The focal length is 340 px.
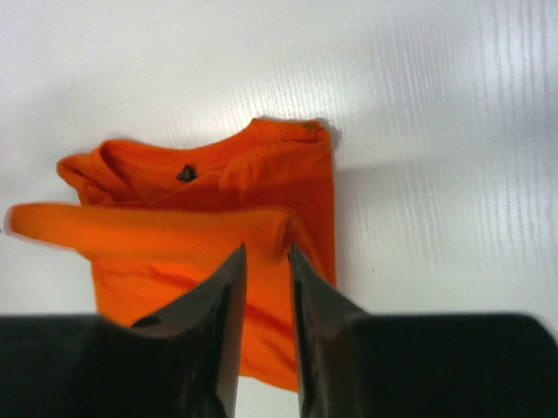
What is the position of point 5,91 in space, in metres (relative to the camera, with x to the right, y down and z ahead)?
(-0.263, -0.115, 0.323)

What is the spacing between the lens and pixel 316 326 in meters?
0.07

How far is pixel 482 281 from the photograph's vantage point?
211 mm

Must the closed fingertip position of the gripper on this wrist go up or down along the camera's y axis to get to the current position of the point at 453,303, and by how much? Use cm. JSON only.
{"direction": "down", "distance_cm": 4.1}

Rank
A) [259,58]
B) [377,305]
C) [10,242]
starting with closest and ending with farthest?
1. [259,58]
2. [377,305]
3. [10,242]

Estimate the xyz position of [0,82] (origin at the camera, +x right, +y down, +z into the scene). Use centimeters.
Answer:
(-26.7, -12.2, 32.1)

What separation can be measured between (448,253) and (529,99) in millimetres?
96

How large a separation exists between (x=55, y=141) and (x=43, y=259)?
166mm

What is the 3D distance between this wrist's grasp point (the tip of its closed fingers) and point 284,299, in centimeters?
11.6

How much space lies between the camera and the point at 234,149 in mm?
242

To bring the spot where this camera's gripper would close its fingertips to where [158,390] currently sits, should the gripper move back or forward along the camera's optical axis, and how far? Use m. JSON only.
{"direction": "back", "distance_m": 0.093}

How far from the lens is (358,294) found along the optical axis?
0.25 m

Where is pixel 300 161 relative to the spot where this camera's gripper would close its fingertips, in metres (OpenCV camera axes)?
(0.018, -0.051, 0.068)

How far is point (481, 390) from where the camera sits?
2.9 cm

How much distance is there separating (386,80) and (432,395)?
0.19m

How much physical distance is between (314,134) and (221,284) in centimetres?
13.6

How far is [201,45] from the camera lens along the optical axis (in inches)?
9.02

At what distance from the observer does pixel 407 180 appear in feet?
0.68

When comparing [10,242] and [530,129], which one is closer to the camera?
[530,129]

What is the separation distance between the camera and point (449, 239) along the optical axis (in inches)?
8.26

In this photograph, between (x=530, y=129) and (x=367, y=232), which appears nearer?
(x=530, y=129)

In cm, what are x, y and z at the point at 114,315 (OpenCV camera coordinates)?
(-16.4, 10.3, 33.3)

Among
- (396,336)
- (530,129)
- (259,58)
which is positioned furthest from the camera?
(259,58)

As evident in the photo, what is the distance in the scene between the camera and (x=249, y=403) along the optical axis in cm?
34.7

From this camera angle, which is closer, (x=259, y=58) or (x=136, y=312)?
(x=259, y=58)

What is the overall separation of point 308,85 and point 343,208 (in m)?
0.08

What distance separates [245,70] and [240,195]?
8.3 centimetres
